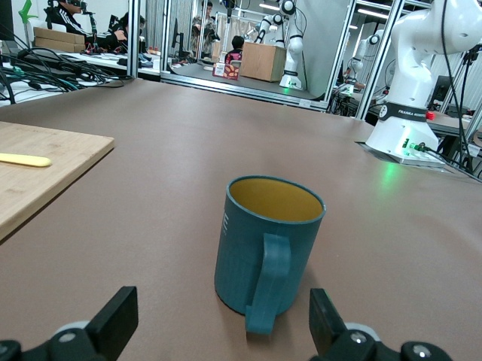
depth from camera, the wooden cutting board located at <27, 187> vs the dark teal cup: farther
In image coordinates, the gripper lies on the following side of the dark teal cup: left.
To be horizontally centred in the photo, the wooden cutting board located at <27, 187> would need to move right.
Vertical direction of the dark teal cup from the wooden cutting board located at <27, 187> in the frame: down
